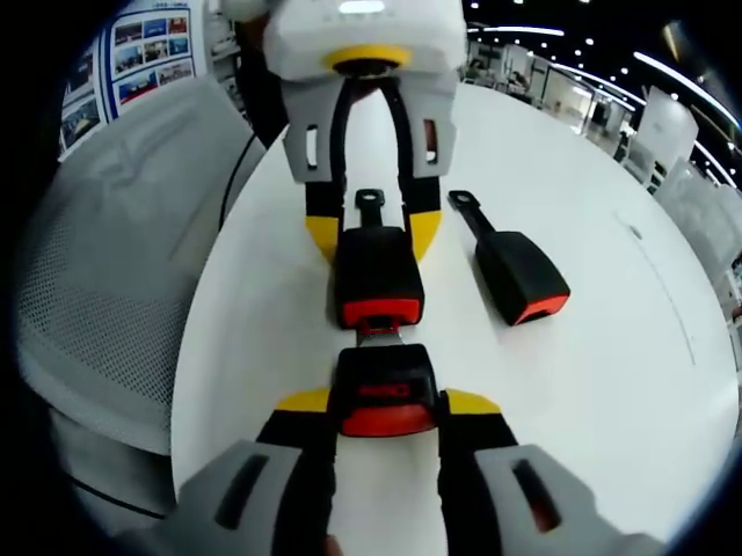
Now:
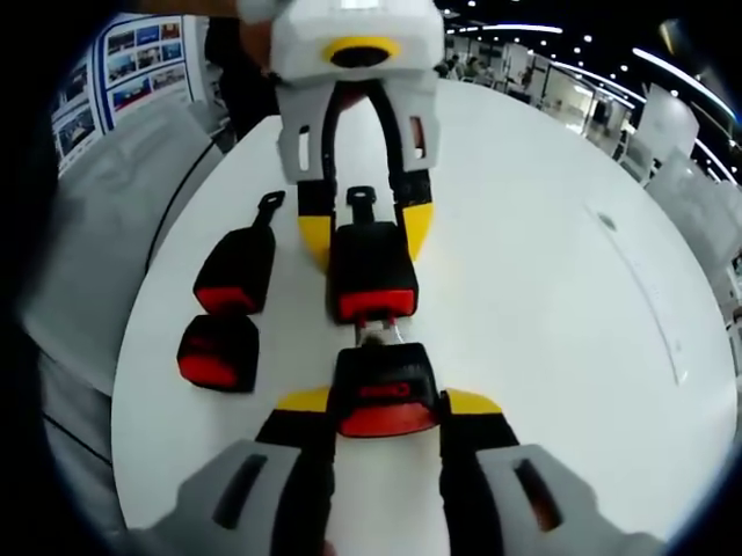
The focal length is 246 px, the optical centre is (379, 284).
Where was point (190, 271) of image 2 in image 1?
[277, 276]
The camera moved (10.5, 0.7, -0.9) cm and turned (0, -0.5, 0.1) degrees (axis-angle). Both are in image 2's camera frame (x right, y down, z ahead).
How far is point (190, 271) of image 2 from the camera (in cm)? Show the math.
Match in image 1: (277, 276)
Lens distortion: too large to triangulate
Estimated depth ≈ 18.5 cm
